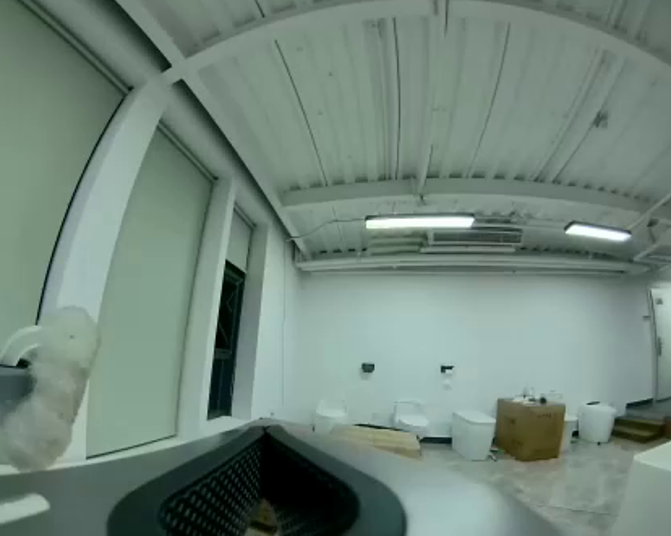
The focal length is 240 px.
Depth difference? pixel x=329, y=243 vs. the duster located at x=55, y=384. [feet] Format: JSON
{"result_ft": 12.0}
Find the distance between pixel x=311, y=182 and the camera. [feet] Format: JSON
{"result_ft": 8.4}
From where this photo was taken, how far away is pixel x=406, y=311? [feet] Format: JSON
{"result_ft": 11.4}
